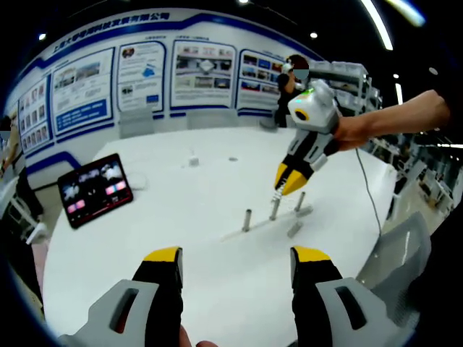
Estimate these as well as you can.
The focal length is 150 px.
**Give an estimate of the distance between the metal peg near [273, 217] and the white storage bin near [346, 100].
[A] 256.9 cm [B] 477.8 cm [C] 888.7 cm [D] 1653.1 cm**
A

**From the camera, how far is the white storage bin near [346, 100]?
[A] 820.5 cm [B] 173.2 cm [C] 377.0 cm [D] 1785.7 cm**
B

